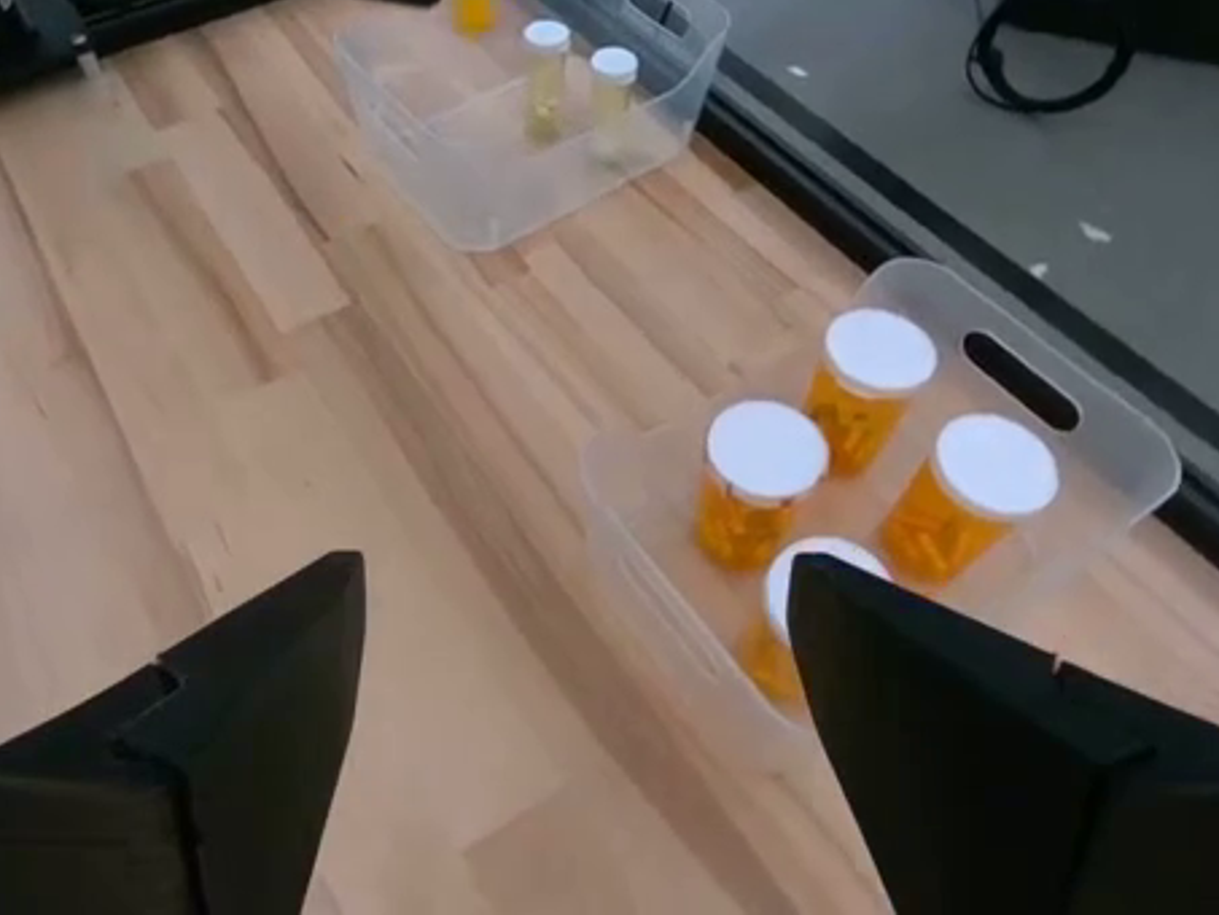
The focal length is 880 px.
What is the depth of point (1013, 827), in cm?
6.7
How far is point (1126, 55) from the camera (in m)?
1.930
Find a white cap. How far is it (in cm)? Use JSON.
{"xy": [999, 474], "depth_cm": 32.9}
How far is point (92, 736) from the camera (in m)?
0.062
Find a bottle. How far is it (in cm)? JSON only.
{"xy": [614, 63], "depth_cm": 49.2}
